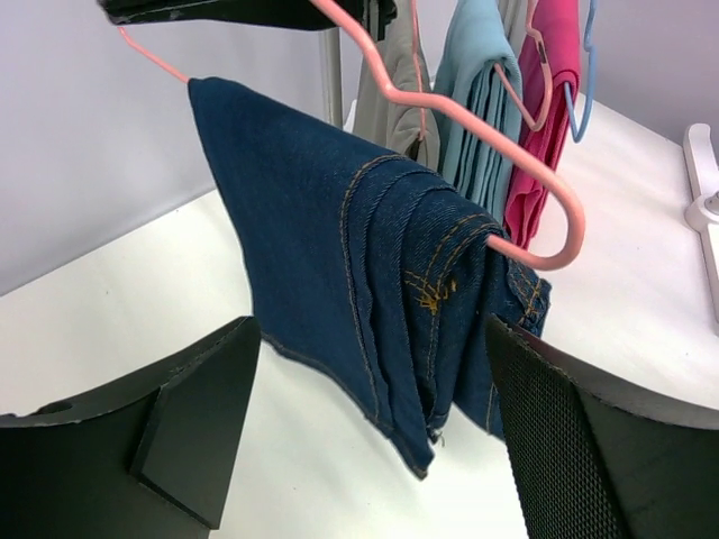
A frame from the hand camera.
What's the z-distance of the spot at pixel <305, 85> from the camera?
683mm
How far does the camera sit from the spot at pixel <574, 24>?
413mm
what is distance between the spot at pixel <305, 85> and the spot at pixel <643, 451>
709mm
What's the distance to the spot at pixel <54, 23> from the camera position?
443mm
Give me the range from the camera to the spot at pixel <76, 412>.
69mm
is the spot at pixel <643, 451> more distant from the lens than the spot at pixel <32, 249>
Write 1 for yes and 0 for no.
0
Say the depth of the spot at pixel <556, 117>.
393mm
